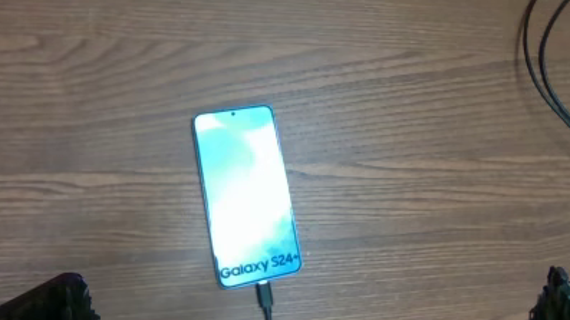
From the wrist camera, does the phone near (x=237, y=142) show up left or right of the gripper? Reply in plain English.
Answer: It's left for the phone.
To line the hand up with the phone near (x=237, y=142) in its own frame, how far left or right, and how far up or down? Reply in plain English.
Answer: You'd move 7.5 centimetres to the left and 12.3 centimetres down.
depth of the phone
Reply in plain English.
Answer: About 42.9 centimetres from the camera.
